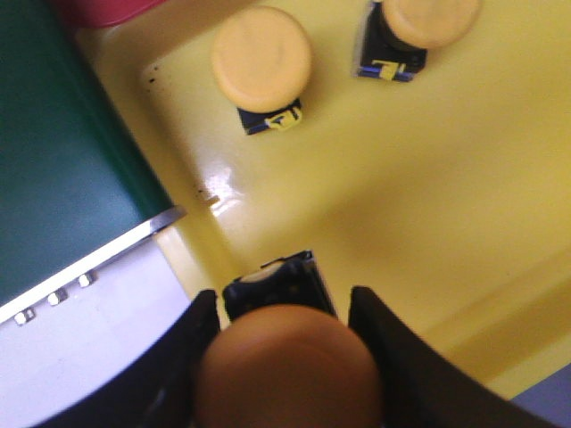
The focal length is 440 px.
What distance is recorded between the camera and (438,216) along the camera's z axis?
9.62 inches

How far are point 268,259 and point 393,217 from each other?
73 mm

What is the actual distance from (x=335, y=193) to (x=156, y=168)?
0.314ft

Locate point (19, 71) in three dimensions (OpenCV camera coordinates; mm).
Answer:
(-98, -49, 166)

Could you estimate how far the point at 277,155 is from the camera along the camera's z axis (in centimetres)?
24.0

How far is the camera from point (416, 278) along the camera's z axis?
245 mm

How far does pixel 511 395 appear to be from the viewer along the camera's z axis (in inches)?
8.29

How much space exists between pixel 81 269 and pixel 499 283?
0.701 ft

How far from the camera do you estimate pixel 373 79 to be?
0.790 feet

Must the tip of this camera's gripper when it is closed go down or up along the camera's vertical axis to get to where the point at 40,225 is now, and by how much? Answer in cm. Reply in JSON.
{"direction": "up", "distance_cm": 2.4}

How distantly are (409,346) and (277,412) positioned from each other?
0.092 feet

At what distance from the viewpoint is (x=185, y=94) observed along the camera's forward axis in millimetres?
236

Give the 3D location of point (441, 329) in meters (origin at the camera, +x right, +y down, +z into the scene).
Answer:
(0.088, 0.070, 0.246)

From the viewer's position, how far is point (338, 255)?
0.242m

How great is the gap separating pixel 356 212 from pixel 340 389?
16.3cm

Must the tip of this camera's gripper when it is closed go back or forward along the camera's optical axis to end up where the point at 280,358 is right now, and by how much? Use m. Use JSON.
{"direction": "back", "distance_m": 0.029}

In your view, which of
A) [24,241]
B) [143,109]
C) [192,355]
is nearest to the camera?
[192,355]

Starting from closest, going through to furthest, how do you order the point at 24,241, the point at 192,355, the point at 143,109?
the point at 192,355, the point at 24,241, the point at 143,109

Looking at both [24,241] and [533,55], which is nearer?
[24,241]

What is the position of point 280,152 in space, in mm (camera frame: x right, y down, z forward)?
(-1, -28, 240)

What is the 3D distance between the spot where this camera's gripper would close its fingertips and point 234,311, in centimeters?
1.7

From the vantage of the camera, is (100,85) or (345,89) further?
(345,89)

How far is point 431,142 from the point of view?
0.243 metres

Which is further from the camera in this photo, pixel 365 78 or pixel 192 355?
pixel 365 78

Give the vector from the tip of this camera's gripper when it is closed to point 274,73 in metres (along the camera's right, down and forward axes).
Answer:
(-0.006, -0.081, 0.048)

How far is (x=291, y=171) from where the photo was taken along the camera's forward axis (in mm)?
240

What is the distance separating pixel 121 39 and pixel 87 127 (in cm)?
6.6
